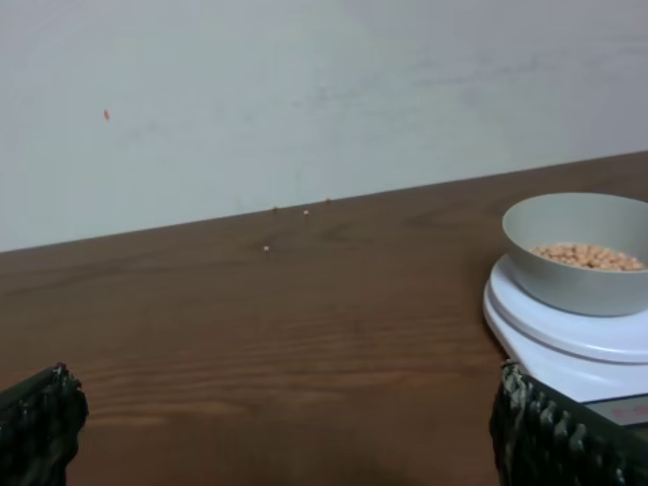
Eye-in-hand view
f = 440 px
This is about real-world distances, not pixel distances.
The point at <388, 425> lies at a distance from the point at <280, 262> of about 10 inches.
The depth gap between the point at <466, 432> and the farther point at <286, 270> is 8 inches.
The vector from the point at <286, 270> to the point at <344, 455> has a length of 9 inches.
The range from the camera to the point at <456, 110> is 23 inches.
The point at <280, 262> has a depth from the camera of 20 inches.
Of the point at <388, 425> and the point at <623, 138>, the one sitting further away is the point at <623, 138>.
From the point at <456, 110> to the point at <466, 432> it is 17 inches.
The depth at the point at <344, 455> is 11 inches.
